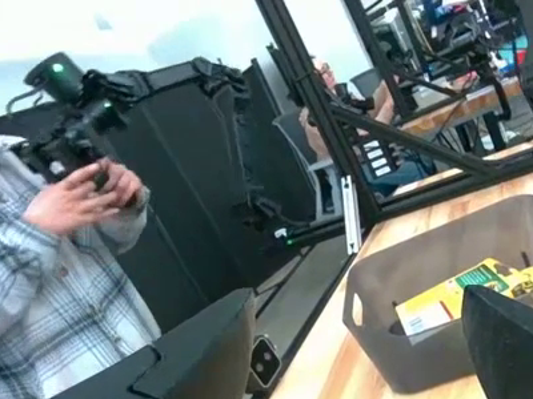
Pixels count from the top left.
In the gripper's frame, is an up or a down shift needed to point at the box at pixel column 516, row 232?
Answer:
down
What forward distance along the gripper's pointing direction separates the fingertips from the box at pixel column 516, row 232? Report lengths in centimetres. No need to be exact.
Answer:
about 31 cm
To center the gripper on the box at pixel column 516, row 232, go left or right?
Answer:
right
